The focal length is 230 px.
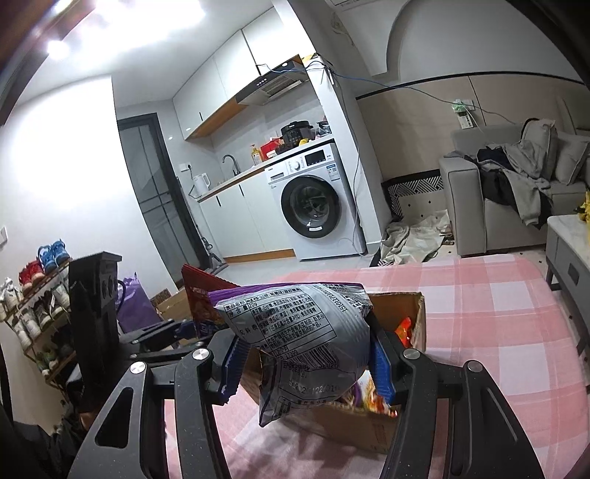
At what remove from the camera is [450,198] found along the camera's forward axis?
4.208 ft

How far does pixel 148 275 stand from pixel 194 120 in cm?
223.8

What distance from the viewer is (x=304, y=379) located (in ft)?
0.314

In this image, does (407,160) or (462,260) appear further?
(407,160)

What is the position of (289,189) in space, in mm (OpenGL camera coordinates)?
(-135, 566, -1898)

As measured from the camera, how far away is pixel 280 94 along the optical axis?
2199 millimetres

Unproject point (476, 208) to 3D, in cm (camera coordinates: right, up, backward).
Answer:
(106.6, 28.8, -108.7)

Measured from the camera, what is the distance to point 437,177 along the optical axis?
185.5cm

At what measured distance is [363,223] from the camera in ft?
5.912

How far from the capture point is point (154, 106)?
7.203 ft

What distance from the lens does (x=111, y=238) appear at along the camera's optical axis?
1287mm

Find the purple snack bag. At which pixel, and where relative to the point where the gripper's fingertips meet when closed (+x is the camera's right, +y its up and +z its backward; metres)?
[306,339], offset (-0.001, 0.001, 0.039)

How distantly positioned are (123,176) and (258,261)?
181.7 cm

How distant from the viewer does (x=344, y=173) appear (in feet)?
5.552

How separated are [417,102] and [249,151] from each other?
217.6 centimetres

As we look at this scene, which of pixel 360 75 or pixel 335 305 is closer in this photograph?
pixel 335 305

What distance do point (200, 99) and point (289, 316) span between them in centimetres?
333.5

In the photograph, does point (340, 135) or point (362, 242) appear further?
point (362, 242)

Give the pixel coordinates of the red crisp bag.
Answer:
[201,295]
